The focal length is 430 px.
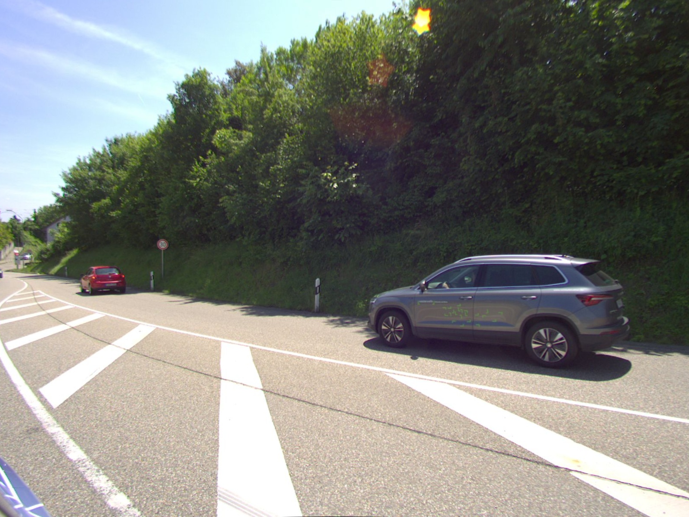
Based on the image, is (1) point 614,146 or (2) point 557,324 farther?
(1) point 614,146

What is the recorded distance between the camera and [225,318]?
13.5 metres

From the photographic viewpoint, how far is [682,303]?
5.41 m

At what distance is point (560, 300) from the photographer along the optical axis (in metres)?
6.10

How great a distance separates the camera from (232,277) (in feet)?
66.4

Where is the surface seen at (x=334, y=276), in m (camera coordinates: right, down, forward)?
(-0.37, 0.64, 15.37)

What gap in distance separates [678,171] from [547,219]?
2.94 meters

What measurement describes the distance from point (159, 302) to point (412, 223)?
1245 centimetres

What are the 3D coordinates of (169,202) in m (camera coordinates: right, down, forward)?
(-10.85, -3.37, 26.52)

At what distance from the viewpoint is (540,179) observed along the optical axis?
40.3ft

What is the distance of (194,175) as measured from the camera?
26220 millimetres

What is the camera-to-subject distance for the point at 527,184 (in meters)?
12.2

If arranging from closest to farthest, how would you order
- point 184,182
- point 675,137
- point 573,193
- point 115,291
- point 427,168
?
point 675,137 < point 573,193 < point 427,168 < point 115,291 < point 184,182

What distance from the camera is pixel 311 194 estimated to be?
15.5m

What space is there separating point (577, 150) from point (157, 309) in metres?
15.0

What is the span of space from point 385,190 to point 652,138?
8661mm

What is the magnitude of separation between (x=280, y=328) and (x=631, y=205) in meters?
9.01

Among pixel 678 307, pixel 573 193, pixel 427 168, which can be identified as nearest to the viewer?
pixel 678 307

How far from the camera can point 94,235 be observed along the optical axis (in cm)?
4606

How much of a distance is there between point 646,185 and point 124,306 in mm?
18615

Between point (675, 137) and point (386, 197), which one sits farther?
point (386, 197)

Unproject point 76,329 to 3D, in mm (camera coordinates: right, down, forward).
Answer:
(-7072, 1825, 11212)

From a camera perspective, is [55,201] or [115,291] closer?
[115,291]
